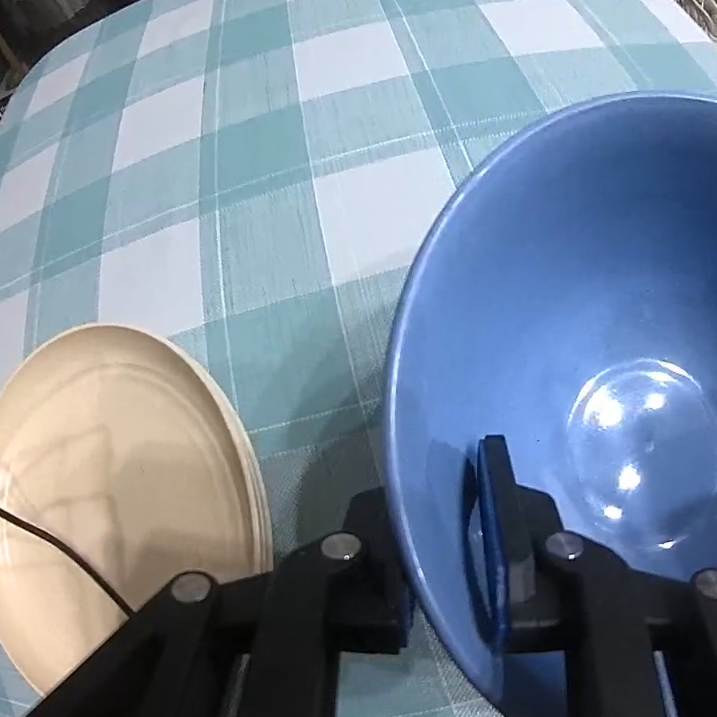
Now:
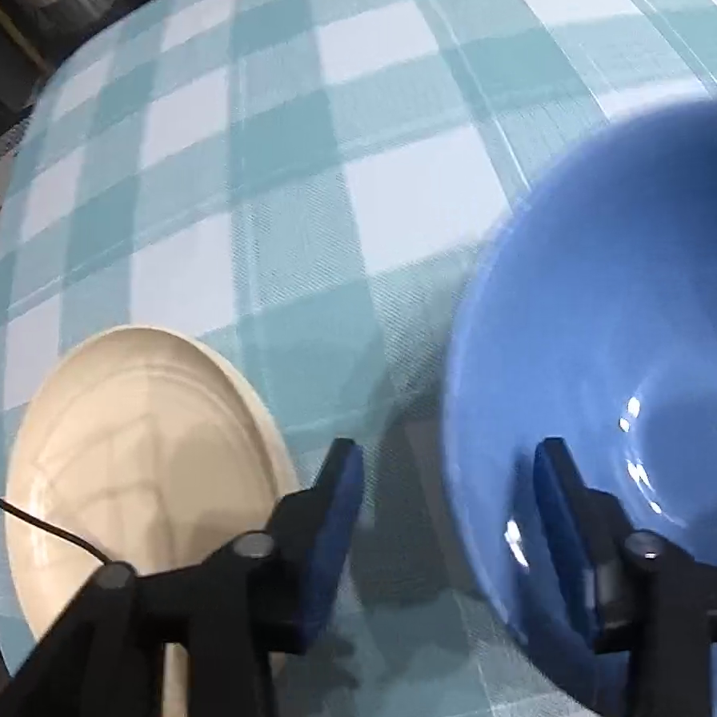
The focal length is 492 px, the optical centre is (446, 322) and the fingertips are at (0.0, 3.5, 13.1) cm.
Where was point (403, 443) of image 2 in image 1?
[364, 448]
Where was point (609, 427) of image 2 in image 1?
[560, 431]
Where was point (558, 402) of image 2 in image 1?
[506, 404]
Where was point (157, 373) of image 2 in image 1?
[126, 372]
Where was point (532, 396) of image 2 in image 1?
[480, 394]
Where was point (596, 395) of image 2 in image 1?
[549, 400]
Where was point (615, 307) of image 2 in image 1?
[562, 310]
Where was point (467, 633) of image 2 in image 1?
[426, 631]
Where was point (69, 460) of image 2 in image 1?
[34, 459]
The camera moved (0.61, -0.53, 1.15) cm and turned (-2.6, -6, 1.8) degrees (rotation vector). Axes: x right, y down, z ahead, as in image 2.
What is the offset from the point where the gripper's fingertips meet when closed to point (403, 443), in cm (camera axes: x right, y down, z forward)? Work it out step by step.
In image 1: (364, 448)
Lens distortion: small
With the camera's turn undone = (364, 448) rotated by (2.6, 6, -1.8) degrees = (420, 425)
Disparity in y = 425 − 443 = -18 px
Pixels from centre = 425 − 322 = 103 px
Depth = (focal length × move down − pixels from centre × move ahead) / disparity = (492 × (-0.53) − 103 × 1.15) / (-18) = (-260.76 − 118.45) / (-18) = -379.21 / (-18) = 21.1 cm
Right of the camera = (x − centre x) × depth / focal length = (403 − 446) × 21.1 / 492 = -1.8 cm
Down from the camera = (y − centre y) × depth / focal length = (443 − 322) × 21.1 / 492 = 5.2 cm
Offset = (right, down, depth) − fingertips = (-1.8, 5.2, 21.1) − (0.0, 3.5, 13.1) = (-1.8, 1.7, 8.0) cm
Between the fingers? no
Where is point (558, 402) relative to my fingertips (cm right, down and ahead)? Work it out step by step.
In image 1: (506, 404)
Lens distortion: small
With the camera's turn undone = (506, 404) rotated by (2.6, 6, -1.8) degrees = (561, 380)
Disparity in y = 380 − 402 = -22 px
Pixels from centre = 380 − 322 = 58 px
Depth = (focal length × move down − pixels from centre × move ahead) / disparity = (492 × (-0.53) − 58 × 1.15) / (-22) = (-260.76 − 66.7) / (-22) = -327.46 / (-22) = 14.9 cm
Right of the camera = (x − centre x) × depth / focal length = (558 − 446) × 14.9 / 492 = 3.4 cm
Down from the camera = (y − centre y) × depth / focal length = (402 − 322) × 14.9 / 492 = 2.4 cm
Offset = (right, down, depth) − fingertips = (3.4, 2.4, 14.9) − (0.0, 3.5, 13.1) = (3.4, -1.1, 1.8) cm
Between the fingers? no
